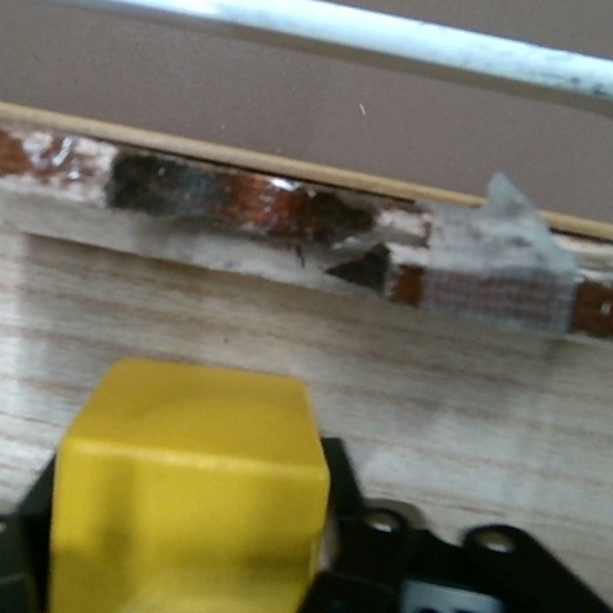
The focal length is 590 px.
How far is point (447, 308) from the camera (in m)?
0.083
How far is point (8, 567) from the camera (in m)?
0.097
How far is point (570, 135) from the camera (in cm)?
25.0
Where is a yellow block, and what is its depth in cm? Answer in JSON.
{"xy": [191, 491], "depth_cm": 10.7}
